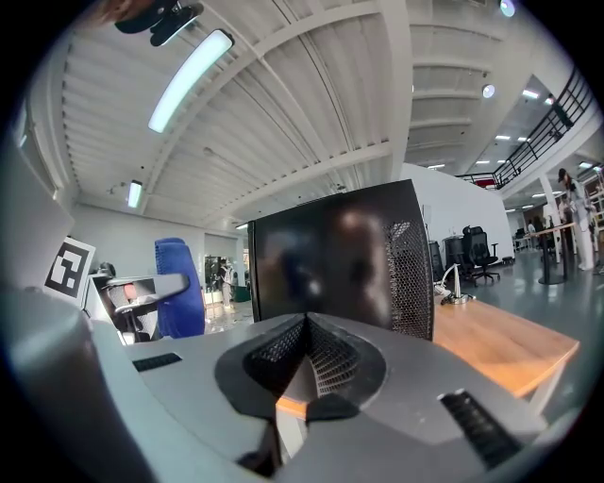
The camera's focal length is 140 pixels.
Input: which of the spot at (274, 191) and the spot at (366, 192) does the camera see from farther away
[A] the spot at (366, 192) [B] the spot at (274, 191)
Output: [B] the spot at (274, 191)
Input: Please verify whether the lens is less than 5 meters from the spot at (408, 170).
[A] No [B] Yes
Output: [B] Yes
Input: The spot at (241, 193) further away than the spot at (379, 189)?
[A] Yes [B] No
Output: [A] Yes
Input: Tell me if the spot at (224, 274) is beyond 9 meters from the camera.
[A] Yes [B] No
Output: [B] No
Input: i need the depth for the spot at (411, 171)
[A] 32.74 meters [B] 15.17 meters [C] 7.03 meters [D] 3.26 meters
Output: [D] 3.26 meters
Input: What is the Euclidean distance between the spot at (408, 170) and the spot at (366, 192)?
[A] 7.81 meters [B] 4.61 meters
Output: [B] 4.61 meters
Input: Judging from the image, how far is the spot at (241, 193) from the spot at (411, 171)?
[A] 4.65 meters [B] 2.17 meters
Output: [A] 4.65 meters
